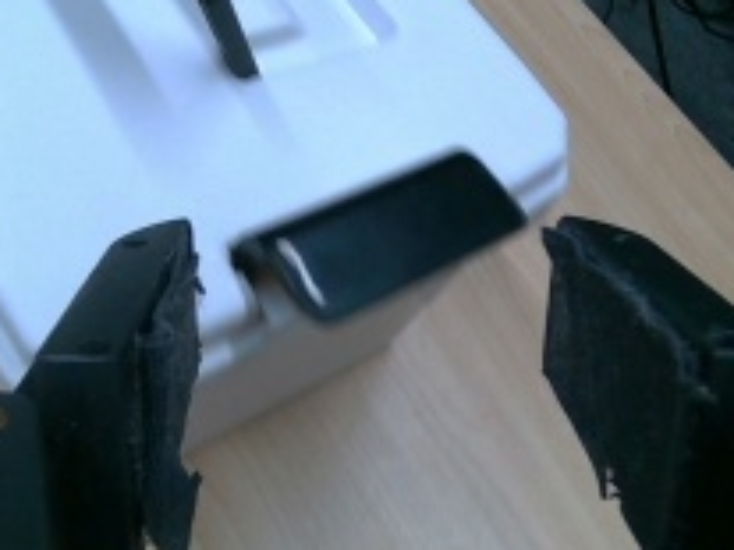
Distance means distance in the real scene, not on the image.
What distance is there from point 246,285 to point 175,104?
54mm

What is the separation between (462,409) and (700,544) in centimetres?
26.9

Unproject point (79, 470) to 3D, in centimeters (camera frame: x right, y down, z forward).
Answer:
(-2.7, 1.8, 7.0)

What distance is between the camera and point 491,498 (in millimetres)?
330

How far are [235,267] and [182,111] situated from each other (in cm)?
4.7

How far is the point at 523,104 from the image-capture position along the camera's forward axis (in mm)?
239

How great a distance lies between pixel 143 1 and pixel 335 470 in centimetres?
19.5

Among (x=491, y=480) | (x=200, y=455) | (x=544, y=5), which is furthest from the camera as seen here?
(x=544, y=5)

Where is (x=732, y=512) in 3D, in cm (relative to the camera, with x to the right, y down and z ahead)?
(3.5, 2.3, 7.8)

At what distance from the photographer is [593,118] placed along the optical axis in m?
0.47

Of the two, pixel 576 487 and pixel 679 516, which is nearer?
pixel 679 516

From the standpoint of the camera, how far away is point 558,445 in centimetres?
35.1

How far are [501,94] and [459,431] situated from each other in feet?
0.52

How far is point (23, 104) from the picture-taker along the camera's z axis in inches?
7.16

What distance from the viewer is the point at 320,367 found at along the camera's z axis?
0.982 feet

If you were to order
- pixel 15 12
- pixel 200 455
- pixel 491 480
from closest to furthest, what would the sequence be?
pixel 15 12 → pixel 200 455 → pixel 491 480

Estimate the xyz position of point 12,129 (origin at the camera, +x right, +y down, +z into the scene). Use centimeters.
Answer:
(-8.6, -3.5, 17.8)

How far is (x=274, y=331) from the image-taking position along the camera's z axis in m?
0.18

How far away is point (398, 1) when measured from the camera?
24.3 centimetres

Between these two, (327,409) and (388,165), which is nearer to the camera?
(388,165)

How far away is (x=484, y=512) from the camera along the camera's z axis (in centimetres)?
32.6

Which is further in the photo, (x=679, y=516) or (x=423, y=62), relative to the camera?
(x=423, y=62)
